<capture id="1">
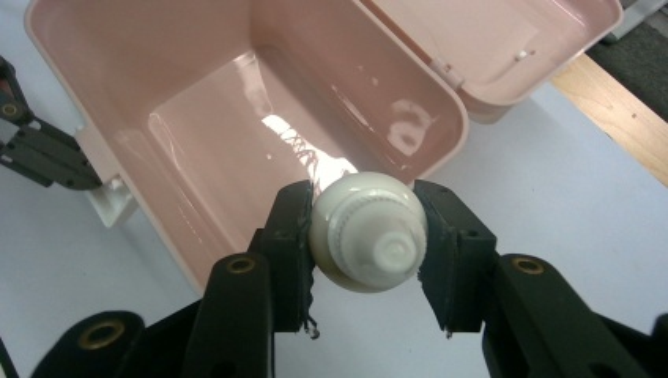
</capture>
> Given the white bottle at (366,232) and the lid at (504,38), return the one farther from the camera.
The lid is deeper.
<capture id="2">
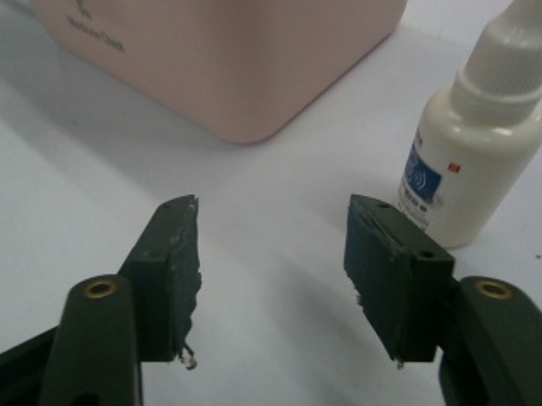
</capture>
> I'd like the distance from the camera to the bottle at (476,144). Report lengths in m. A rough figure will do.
About 0.10 m.
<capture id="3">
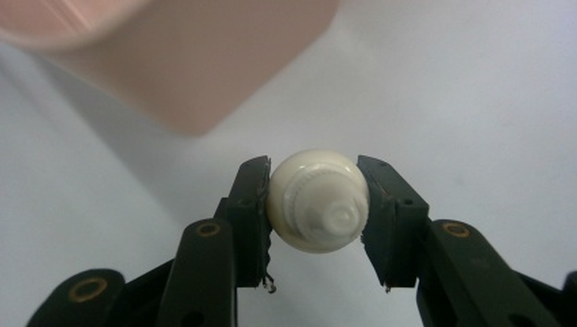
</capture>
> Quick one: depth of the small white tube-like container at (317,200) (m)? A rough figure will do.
Depth: 0.08 m.
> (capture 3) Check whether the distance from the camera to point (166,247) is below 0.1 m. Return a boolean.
False
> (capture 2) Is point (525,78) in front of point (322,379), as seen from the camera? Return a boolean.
True
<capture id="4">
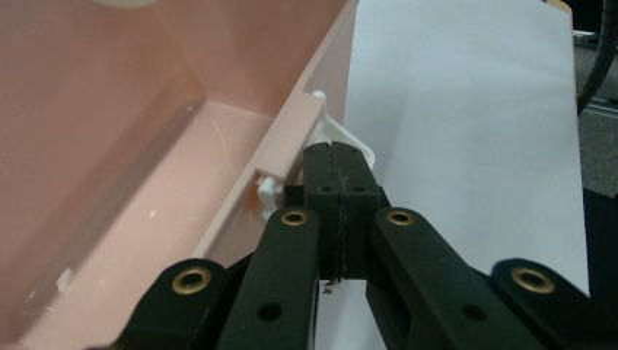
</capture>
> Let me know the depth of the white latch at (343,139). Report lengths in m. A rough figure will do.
The depth is 0.11 m.
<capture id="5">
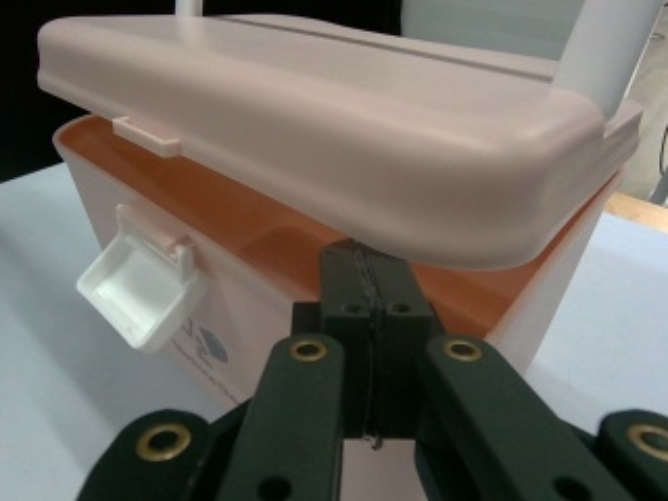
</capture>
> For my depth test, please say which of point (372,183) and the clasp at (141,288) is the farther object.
The clasp at (141,288) sits farther back.
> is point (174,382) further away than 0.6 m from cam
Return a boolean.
False
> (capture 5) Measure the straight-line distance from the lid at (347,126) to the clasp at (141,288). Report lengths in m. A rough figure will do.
Around 0.11 m, point to point.
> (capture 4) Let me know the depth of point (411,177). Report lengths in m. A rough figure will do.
Depth: 0.23 m.
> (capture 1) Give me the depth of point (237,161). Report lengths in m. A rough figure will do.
Point (237,161) sits about 0.30 m away.
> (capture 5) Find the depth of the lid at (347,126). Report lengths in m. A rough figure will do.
That's 0.08 m.
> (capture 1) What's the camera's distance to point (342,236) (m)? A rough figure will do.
Maybe 0.08 m.
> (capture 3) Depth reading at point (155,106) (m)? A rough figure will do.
It's about 0.14 m away.
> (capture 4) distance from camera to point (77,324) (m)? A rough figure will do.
Around 0.18 m.
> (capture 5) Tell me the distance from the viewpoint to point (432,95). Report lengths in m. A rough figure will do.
About 0.09 m.
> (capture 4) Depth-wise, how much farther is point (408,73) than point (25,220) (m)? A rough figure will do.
Roughly 0.11 m.
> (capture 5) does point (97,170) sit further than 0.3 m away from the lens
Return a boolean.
False
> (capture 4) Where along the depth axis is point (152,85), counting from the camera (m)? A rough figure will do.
0.24 m or so.
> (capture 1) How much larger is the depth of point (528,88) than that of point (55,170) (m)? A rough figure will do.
That's about 0.04 m.
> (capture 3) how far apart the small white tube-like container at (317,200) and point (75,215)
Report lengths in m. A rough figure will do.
Around 0.19 m.
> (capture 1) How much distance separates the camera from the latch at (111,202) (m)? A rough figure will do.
The camera is 0.18 m from the latch at (111,202).
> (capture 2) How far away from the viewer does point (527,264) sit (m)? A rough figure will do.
The camera is 0.13 m from point (527,264).
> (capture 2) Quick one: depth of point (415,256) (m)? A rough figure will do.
0.07 m, roughly.
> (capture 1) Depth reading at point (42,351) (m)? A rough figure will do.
Depth: 0.25 m.
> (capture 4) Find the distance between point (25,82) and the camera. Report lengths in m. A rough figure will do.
About 0.17 m.
